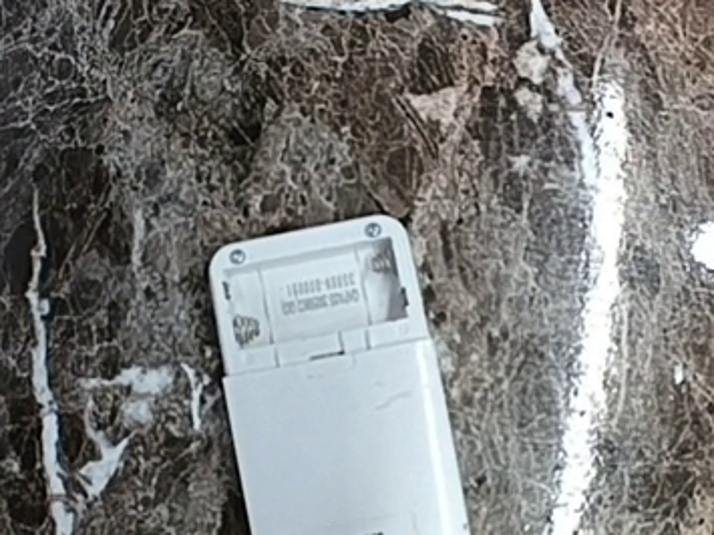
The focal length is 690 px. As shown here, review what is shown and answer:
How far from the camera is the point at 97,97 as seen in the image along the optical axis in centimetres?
20.2

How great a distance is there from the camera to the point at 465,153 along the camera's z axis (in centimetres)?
19.9

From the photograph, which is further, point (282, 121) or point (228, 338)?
point (282, 121)

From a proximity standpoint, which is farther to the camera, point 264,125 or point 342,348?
point 264,125

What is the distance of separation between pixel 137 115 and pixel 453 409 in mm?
127

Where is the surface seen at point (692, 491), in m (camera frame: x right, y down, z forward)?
(0.101, 0.066, 0.181)

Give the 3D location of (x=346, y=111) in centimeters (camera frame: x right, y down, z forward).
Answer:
(-0.3, -4.6, 20.1)

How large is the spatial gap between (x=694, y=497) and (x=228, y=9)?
20.8 cm

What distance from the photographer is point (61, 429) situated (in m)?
0.183

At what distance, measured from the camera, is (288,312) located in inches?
7.05

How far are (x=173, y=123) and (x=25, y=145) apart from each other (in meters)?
0.050

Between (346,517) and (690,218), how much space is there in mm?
134

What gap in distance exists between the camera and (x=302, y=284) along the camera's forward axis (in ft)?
0.592

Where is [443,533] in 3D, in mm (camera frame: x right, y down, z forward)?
(23, 68, 168)

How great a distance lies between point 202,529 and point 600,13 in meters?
0.201

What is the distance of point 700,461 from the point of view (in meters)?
0.183

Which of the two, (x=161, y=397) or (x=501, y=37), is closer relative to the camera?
(x=161, y=397)

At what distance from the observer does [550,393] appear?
0.612ft

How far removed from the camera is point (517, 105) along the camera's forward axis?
0.202 m

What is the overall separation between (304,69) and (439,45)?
0.042 m

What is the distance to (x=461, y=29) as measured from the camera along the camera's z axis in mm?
206
